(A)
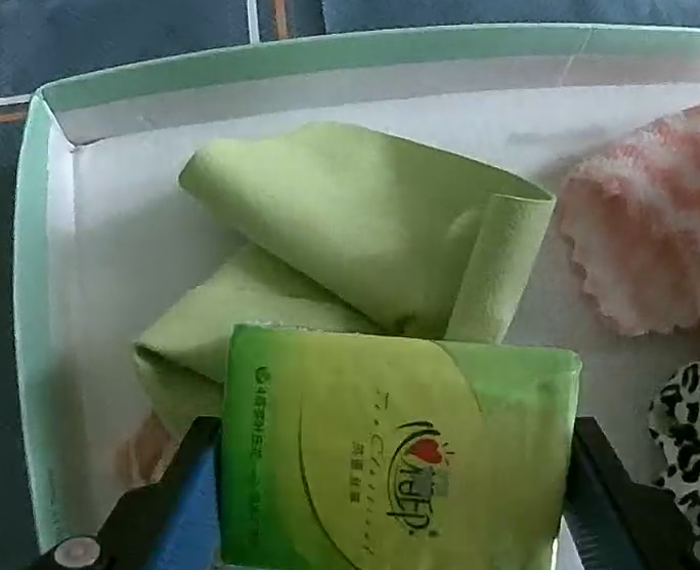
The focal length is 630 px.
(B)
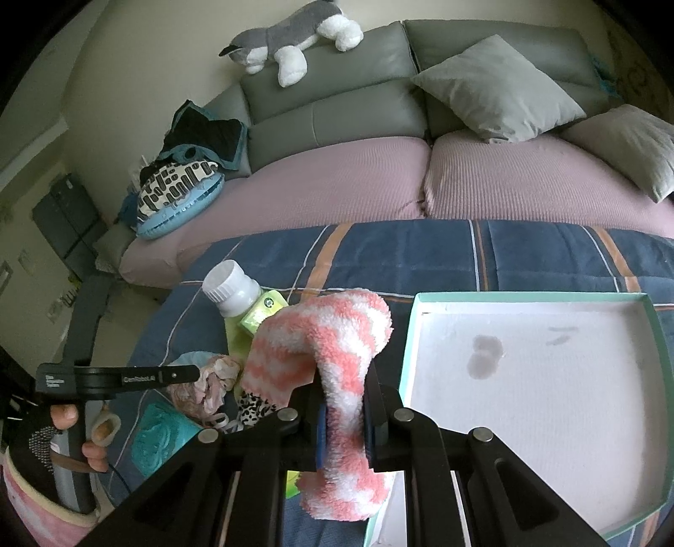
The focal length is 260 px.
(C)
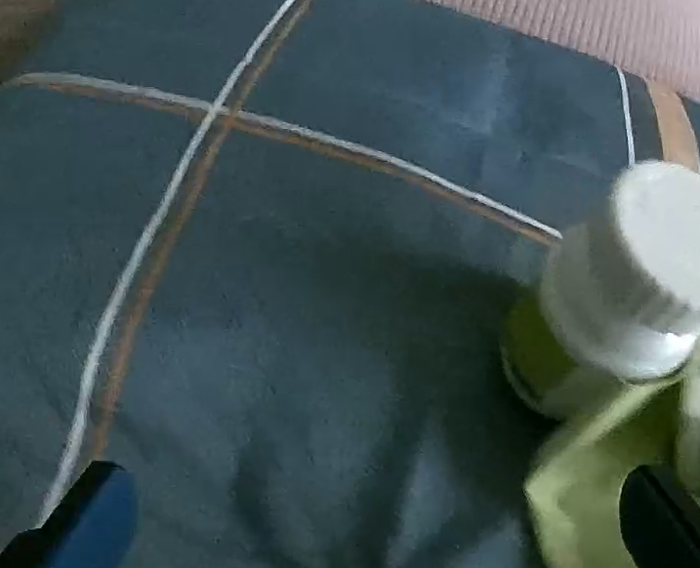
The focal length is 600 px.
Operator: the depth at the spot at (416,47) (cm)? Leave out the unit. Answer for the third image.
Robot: 30.1
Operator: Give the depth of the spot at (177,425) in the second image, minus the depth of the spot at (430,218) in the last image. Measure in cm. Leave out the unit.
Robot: -7.8
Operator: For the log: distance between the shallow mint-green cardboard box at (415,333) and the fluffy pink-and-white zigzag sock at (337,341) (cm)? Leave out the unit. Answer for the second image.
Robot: 14.6
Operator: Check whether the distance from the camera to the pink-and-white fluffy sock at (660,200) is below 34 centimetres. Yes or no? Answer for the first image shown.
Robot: Yes.
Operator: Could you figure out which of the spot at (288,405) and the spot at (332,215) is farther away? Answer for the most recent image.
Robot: spot at (332,215)
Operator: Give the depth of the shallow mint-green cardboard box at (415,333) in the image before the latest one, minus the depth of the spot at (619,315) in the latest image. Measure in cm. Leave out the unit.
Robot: 7.6
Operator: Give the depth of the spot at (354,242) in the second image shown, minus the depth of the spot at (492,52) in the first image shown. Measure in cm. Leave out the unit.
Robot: 18.6
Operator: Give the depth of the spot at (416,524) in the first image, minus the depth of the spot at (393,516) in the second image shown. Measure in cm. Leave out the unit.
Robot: -4.0
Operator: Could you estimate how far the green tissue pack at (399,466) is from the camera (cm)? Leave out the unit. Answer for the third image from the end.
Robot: 10.2
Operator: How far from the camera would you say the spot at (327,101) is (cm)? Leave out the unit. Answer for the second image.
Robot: 76.2
